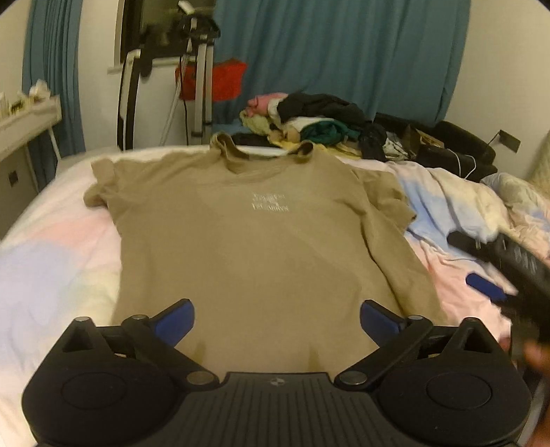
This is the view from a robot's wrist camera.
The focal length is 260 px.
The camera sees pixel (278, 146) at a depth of 1222 millimetres.
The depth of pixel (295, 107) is 1184 millimetres.
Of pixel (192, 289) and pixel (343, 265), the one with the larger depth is pixel (343, 265).
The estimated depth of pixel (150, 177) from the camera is 478 millimetres.
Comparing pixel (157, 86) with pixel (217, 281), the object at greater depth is pixel (157, 86).
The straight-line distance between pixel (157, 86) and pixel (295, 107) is 913 millimetres.
